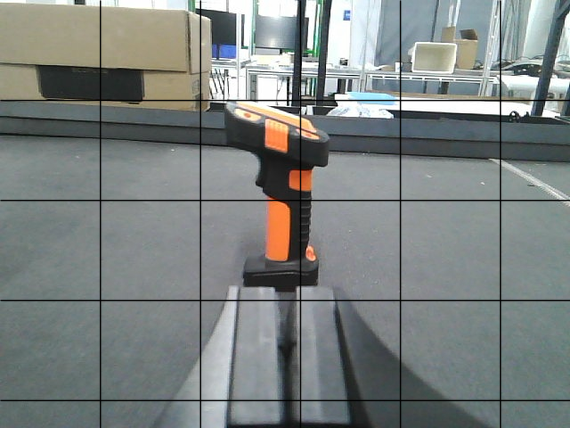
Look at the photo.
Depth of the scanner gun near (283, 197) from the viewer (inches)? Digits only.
16.5
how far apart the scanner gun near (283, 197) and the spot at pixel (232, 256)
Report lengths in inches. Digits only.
5.3
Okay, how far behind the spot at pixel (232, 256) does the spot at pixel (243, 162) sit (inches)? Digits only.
15.9
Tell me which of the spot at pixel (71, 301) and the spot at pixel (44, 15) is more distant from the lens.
spot at pixel (44, 15)
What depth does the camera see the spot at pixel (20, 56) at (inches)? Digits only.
40.6
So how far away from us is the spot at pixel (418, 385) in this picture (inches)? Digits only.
3.2
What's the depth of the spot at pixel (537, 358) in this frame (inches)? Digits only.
14.4
